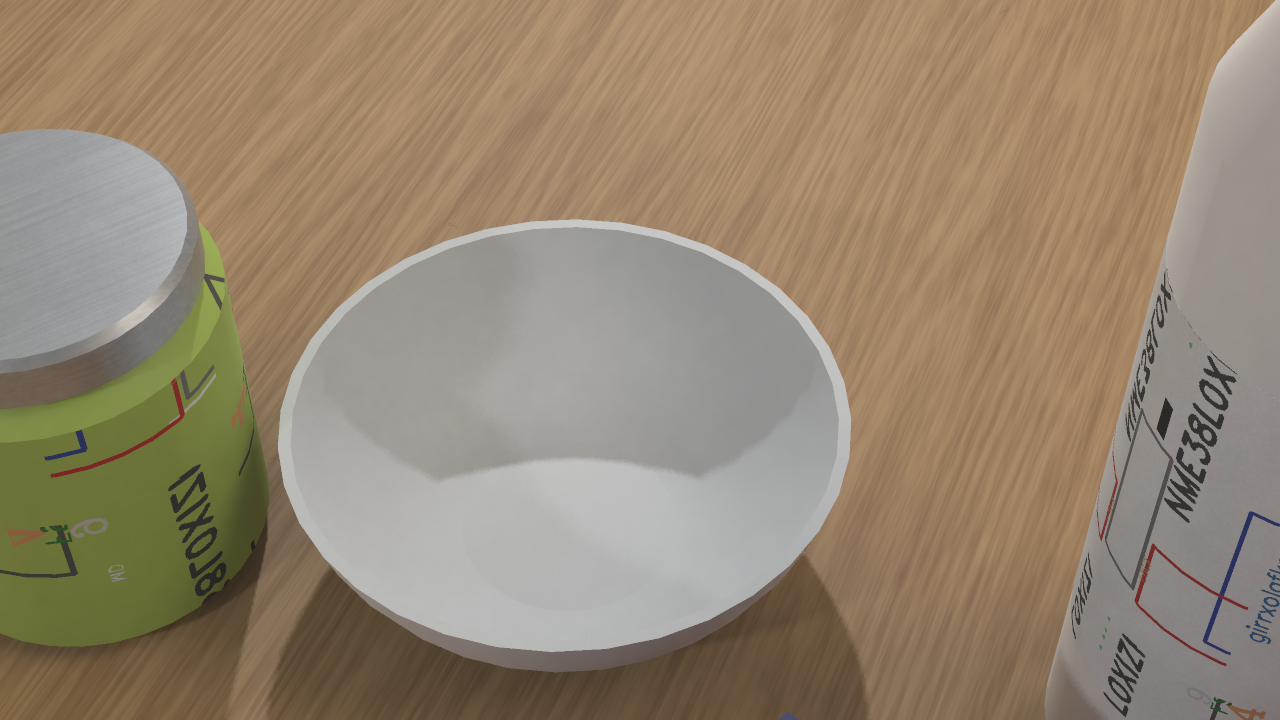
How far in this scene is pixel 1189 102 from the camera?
634mm

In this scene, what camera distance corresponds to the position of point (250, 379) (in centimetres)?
55.2

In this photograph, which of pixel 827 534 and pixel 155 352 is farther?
pixel 827 534

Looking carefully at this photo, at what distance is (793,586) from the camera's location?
50.4 cm

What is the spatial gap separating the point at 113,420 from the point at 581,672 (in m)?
0.130

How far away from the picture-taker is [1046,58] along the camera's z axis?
0.650 metres

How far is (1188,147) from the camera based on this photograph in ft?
2.032

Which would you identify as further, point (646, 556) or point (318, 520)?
point (646, 556)

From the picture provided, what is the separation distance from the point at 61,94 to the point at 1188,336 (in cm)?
40.5

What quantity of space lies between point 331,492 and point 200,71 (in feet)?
0.691

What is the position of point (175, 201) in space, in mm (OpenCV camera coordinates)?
(-106, -36, 451)

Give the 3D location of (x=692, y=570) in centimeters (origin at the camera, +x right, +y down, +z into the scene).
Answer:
(1.3, 5.3, 50.1)

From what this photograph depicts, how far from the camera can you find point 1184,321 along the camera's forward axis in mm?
360

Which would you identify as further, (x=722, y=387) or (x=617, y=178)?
(x=617, y=178)

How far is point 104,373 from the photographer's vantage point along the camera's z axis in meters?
0.428

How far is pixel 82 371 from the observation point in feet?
1.391

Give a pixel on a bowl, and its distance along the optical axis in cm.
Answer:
[565, 442], 53.1 cm

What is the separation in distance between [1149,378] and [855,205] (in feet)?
0.750
